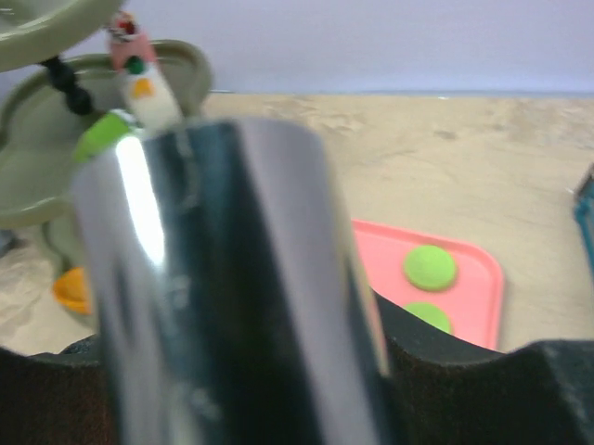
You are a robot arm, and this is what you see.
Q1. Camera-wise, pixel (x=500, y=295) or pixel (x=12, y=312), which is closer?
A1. pixel (x=500, y=295)

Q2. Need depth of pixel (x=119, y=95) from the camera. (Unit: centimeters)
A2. ~36.8 cm

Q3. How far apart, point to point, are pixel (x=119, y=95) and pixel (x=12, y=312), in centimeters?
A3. ~25.5 cm

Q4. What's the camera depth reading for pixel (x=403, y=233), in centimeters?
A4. ~39.1 cm

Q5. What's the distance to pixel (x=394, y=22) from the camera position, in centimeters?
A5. ~49.0 cm

